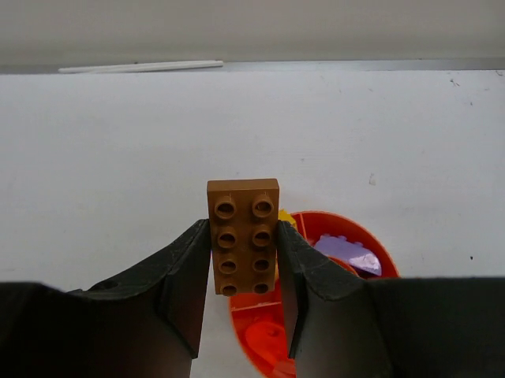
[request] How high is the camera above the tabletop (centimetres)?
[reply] 36.1 cm
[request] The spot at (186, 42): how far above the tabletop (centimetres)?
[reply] 2.2 cm
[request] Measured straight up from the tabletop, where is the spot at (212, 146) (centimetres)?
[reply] 0.0 cm
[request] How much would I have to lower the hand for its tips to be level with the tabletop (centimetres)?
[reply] 21.5 cm
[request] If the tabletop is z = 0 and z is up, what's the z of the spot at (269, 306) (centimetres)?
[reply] 8.1 cm
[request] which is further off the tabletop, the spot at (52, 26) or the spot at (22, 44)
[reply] the spot at (52, 26)
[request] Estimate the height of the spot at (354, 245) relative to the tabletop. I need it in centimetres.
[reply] 8.9 cm
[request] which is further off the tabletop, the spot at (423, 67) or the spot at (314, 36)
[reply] the spot at (314, 36)
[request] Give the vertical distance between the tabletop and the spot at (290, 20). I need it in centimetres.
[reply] 5.5 cm
